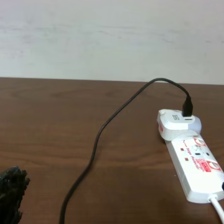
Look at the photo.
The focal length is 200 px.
Q1. How far off is the white adapter at (178,121) from the hand's fingertips?
A) 21.1 inches B) 14.8 inches C) 10.5 inches D) 7.4 inches
A1. C) 10.5 inches

